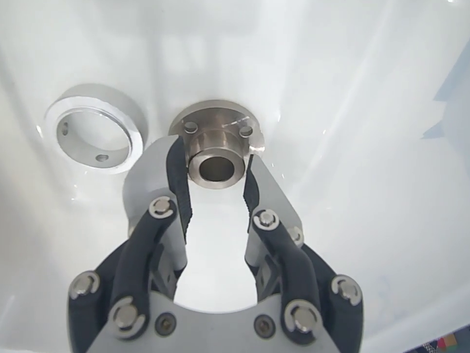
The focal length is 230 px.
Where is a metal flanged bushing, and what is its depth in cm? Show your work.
Pixel: (216, 150)
Opposite edges: (201, 102), (238, 181)
Apparent size = sqrt((238 - 201)^2 + (181 - 102)^2) = 87 px
Actual size: about 4.7 cm
Distance = focal length * actual size / apparent size = 230 * 4.7 / 87 = 12.4 cm
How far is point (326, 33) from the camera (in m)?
0.101
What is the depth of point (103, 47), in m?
0.102
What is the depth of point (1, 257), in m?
0.207
